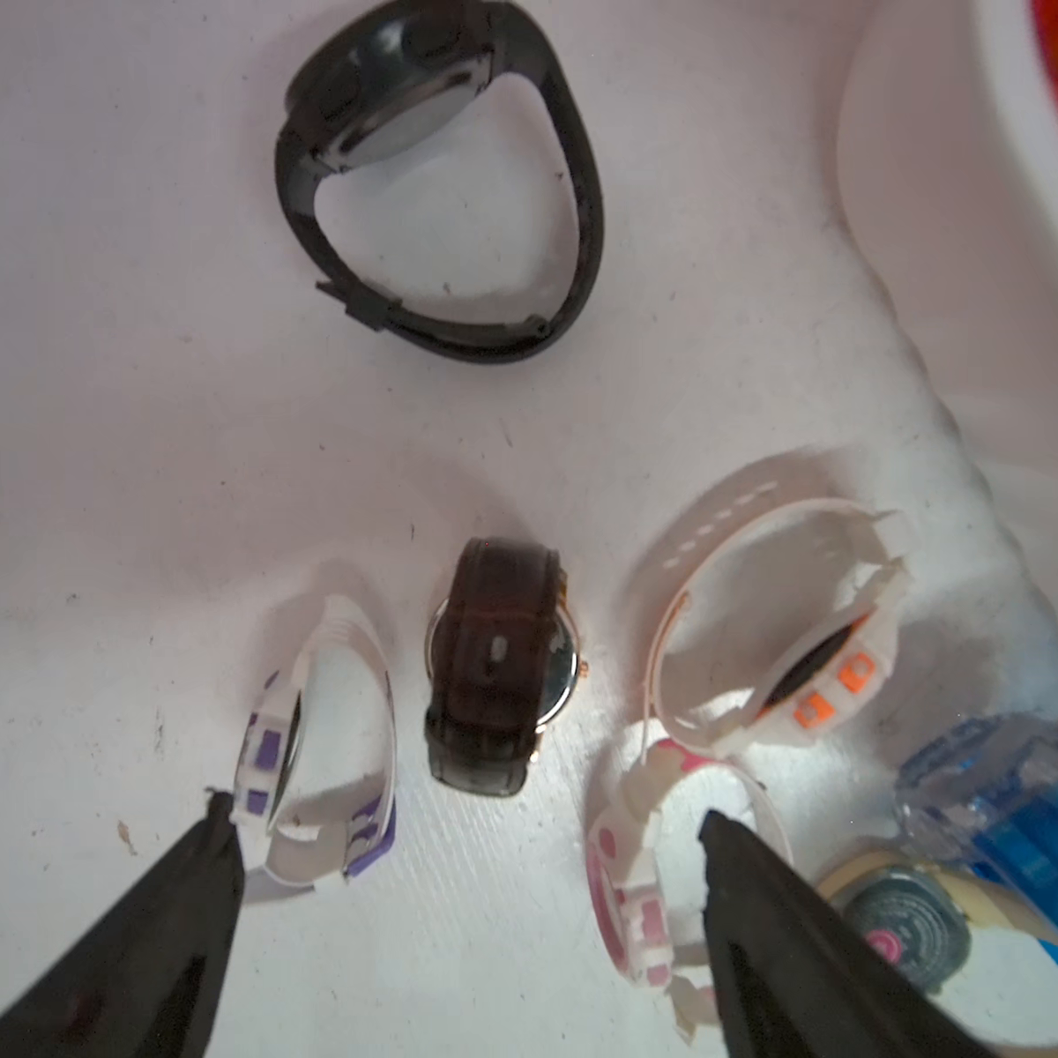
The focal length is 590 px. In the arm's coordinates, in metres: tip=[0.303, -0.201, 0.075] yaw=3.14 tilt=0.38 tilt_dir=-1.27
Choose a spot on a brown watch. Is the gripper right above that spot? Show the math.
Brown watch: pixel (493, 666)
Spot straight below the gripper: (491, 692)
Offset right in the image ≈ 0.004 m
Offset up in the image ≈ 0.027 m
Image right, in the arm's axes = (cos(yaw), sin(yaw)) = (cos(3.14), sin(3.14)) = (-1.000, 0.002)
Image up, in the arm's axes = (-sin(yaw), cos(yaw)) = (-0.002, -1.000)
Move = offset right × image right + offset up × image up = 0.004 × (-1.000, 0.002) + 0.027 × (-0.002, -1.000) = (-0.004, -0.027) m
Target = tip + move = (0.303, -0.201) + (-0.004, -0.027) = (0.299, -0.228) m
Distance to move = √((-0.004)² + (-0.027)²) = 0.027 m
Lined up (within 0.02 m)? 0.027 ≥ 0.02, so no
